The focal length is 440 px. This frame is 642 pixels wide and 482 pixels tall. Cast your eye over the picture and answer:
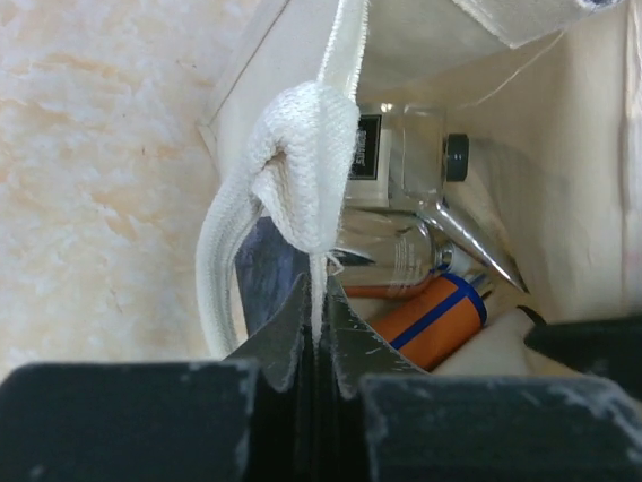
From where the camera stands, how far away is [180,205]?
0.367 meters

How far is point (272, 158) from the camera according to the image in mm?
127

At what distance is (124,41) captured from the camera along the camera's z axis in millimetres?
374

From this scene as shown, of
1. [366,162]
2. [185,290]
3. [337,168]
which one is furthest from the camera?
[185,290]

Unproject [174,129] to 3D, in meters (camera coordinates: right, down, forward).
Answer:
(-0.126, -0.096, 0.375)

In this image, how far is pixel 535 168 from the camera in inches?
10.20

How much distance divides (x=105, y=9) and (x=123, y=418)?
17.28 inches

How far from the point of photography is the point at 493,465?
0.030 meters

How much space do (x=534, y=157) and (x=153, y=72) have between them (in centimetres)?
31.2

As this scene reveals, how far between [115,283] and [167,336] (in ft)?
0.190

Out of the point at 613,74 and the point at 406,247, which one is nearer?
the point at 613,74

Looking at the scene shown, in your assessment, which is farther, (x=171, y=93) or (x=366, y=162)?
(x=171, y=93)

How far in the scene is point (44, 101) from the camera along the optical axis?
0.347 m

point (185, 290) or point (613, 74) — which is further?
point (185, 290)

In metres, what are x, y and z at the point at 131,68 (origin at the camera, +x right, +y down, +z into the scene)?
(-0.163, -0.148, 0.372)

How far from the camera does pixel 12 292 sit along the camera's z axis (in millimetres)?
321

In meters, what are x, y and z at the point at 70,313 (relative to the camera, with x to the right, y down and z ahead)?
(-0.189, 0.055, 0.330)

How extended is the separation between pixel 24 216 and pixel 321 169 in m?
0.310

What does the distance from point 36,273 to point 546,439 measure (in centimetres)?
37.5

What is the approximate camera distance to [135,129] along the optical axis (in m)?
0.365

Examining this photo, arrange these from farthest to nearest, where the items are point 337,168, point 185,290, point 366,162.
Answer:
point 185,290, point 366,162, point 337,168

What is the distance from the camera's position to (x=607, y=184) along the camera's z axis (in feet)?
0.693
